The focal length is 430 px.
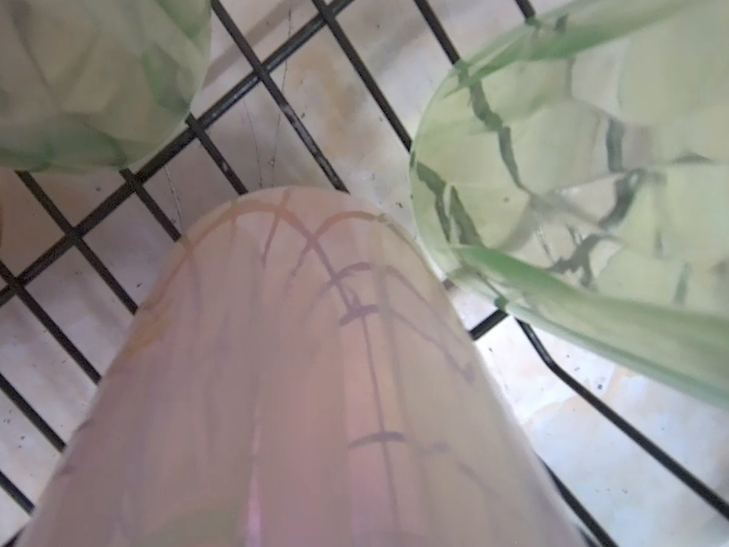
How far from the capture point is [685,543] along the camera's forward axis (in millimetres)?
222

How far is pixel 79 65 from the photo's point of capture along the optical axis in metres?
0.069

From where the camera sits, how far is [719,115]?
0.063 m

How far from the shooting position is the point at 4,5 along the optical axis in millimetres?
50

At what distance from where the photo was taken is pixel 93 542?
1.88 inches
